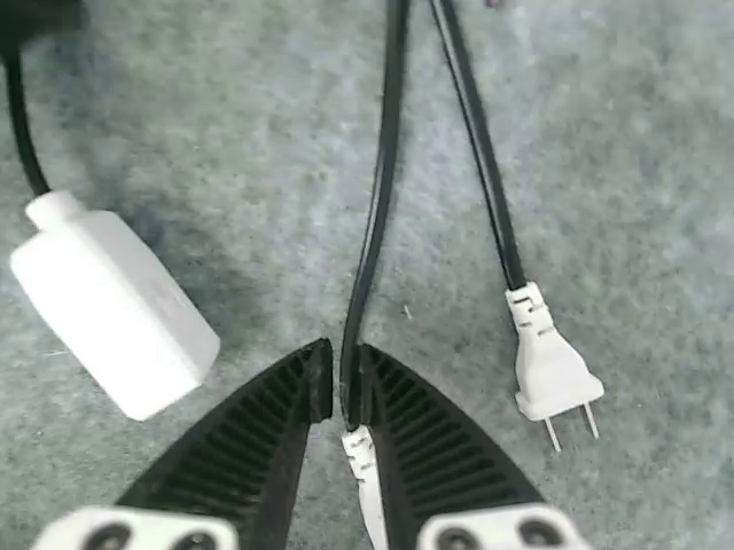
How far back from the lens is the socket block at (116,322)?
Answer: Around 0.122 m
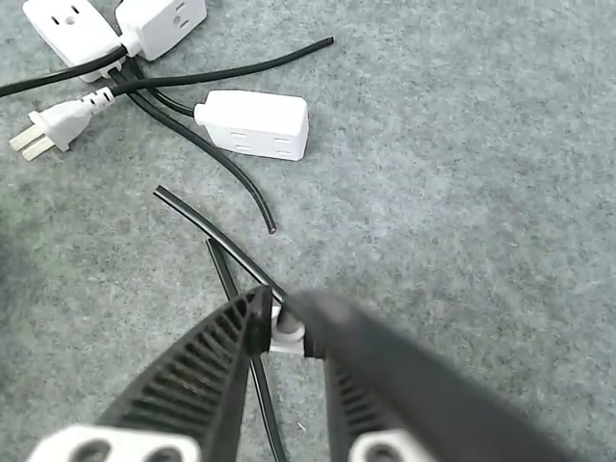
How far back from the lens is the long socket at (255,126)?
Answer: Around 0.213 m
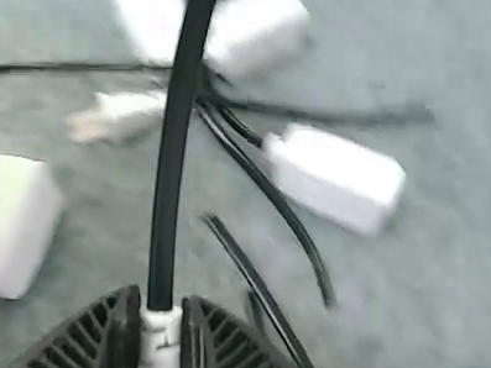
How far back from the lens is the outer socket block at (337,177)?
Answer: Around 0.240 m
